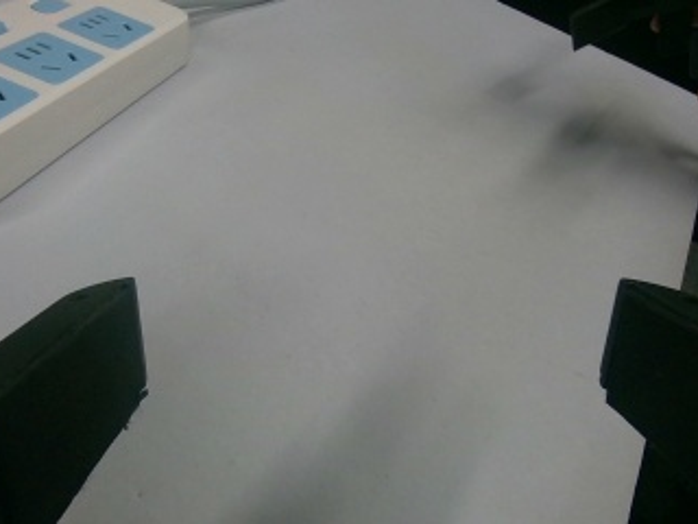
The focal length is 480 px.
Q1. Checking: how far is the spot at pixel x=90, y=84 from the power strip at x=7, y=99, in mm? Leave out the unit.
A1. 35

Q2. Which has more distance from the camera: the spot at pixel x=474, y=108 or the spot at pixel x=90, y=84?
A2. spot at pixel x=474, y=108

Q3. Distance of the spot at pixel x=398, y=197 from camera < 500 mm? True or false?
A3. True

